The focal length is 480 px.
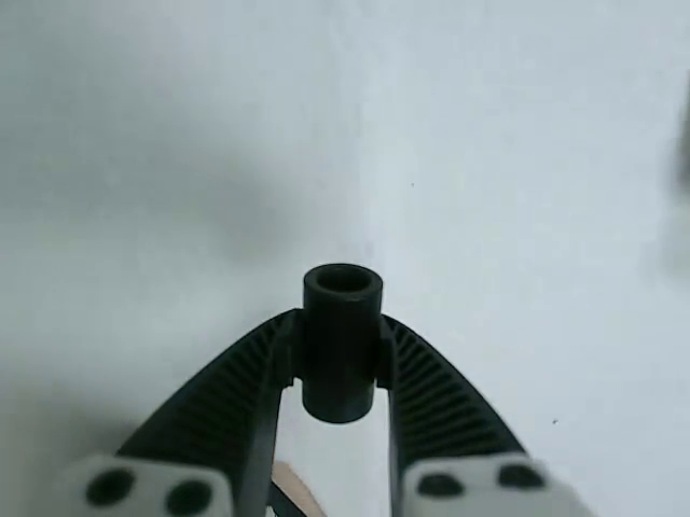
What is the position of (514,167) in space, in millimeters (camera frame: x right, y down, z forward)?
(53, -31, 162)

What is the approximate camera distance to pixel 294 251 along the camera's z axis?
16.8cm

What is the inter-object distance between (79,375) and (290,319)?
0.334 feet

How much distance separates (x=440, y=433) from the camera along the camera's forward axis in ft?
0.289

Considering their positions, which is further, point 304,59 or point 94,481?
point 304,59

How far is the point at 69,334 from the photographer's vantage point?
0.175 metres

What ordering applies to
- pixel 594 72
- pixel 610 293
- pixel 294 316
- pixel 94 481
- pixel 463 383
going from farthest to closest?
1. pixel 610 293
2. pixel 594 72
3. pixel 294 316
4. pixel 463 383
5. pixel 94 481

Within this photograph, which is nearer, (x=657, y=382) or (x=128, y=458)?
(x=128, y=458)

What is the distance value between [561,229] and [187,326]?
13.6 cm

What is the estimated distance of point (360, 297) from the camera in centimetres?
12.0

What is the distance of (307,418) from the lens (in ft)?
0.628

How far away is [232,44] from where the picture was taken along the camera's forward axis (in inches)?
5.88

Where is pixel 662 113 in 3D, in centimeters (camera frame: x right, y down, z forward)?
(10.0, -4.7, 15.8)

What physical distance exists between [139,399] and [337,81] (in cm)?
13.6

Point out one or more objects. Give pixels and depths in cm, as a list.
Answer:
- sleeve (343, 296): 11.9 cm

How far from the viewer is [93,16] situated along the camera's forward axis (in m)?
0.146

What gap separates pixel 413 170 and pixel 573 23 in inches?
2.57

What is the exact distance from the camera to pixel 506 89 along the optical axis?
0.155 m
